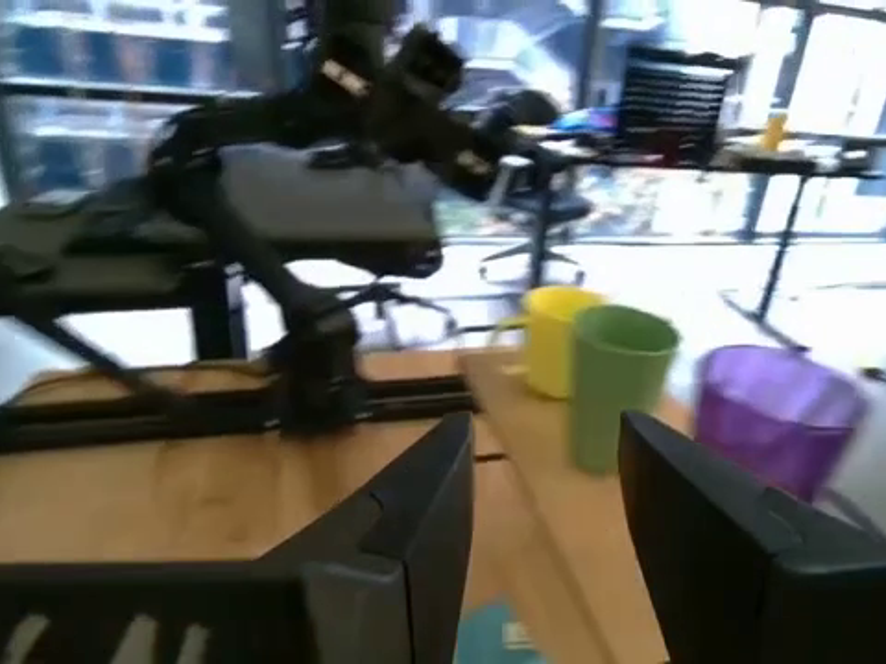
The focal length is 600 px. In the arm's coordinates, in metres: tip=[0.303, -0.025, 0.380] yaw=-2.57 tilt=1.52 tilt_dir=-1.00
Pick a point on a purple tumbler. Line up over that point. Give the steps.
Purple tumbler: pixel (816, 406)
Where the gripper would land: below the picture
Offset right in the picture ~ 0.185 m
Offset up in the picture ~ 0.209 m
Picture right, in the arm's axes = (cos(yaw), sin(yaw)) = (cos(-2.57), sin(-2.57)) = (-0.841, -0.541)
Picture up, in the arm's axes = (-sin(yaw), cos(yaw)) = (0.541, -0.841)
Move = offset right * picture right + offset up * picture up = 0.185 * (-0.841, -0.541) + 0.209 * (0.541, -0.841) = (-0.043, -0.276) m
Goal = tip + move = (0.303, -0.025) + (-0.043, -0.276) = (0.260, -0.301) m
Length of the move = sqrt((-0.043)**2 + (-0.276)**2) = 0.279 m
Already lined up (within 0.02 m)? 0.279 >= 0.02, so no
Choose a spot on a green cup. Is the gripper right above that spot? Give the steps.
Green cup: pixel (604, 386)
Where the gripper would land: below the picture
Offset right in the picture ~ 0.082 m
Offset up in the picture ~ 0.304 m
Picture right, in the arm's axes = (cos(yaw), sin(yaw)) = (cos(-2.57), sin(-2.57)) = (-0.841, -0.541)
Picture up, in the arm's axes = (-sin(yaw), cos(yaw)) = (0.541, -0.841)
Move = offset right * picture right + offset up * picture up = 0.082 * (-0.841, -0.541) + 0.304 * (0.541, -0.841) = (0.096, -0.300) m
Goal = tip + move = (0.303, -0.025) + (0.096, -0.300) = (0.399, -0.325) m
Length of the move = sqrt(0.096**2 + (-0.300)**2) = 0.315 m
Lined up (within 0.02 m)? 0.315 >= 0.02, so no
